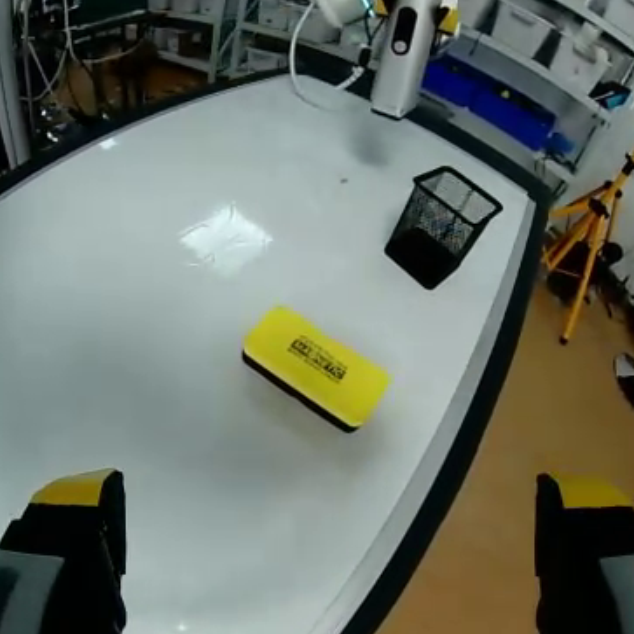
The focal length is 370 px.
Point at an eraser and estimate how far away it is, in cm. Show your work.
Position in the image: (315, 367)
Edge pixels: (254, 327), (376, 408)
Size in pixels = sqrt((376 - 254)^2 + (408 - 327)^2) = 146 px
Physical size: about 10.9 cm
Depth = focal length * physical size / size in pixels = 370 * 10.9 / 146 = 27.6 cm
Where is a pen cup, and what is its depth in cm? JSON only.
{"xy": [442, 226], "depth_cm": 33.0}
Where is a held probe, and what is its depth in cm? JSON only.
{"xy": [399, 56], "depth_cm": 30.9}
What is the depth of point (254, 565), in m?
0.198
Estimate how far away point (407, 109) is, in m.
0.363
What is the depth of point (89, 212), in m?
0.335
